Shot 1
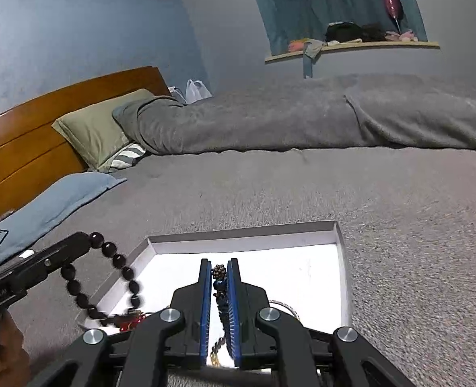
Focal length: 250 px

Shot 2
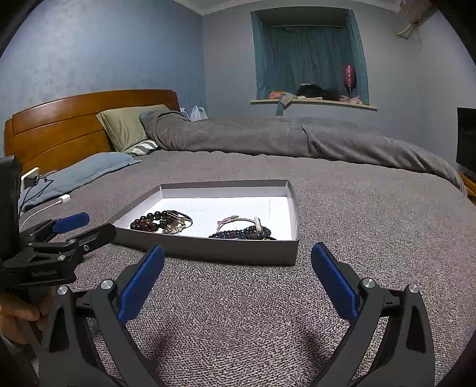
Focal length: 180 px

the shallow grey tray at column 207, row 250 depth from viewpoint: 20 centimetres
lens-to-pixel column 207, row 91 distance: 229 centimetres
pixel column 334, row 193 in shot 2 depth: 35 centimetres
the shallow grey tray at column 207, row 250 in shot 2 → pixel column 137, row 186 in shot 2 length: 42 centimetres
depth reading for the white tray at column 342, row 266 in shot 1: 24 centimetres
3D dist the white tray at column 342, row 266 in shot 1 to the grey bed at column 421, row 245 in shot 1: 12 centimetres
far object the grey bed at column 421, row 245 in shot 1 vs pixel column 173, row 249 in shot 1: pixel column 173, row 249 in shot 1
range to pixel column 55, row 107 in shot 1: 105 centimetres
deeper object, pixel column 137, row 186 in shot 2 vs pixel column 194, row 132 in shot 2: pixel column 194, row 132 in shot 2
